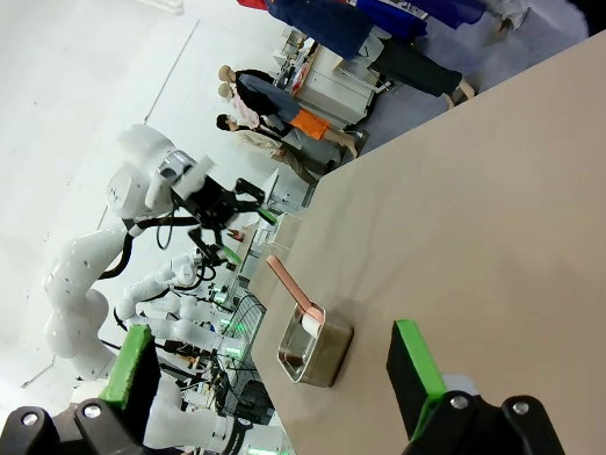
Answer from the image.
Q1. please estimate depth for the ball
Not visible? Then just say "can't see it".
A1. can't see it

Q2. Give the pixel coordinates of a pan. Not visible? Then just say "can't see it".
A2. 317,348

Q3. Estimate the distance from the camera to the surface at 2,36.
A3. Around 3.54 metres.

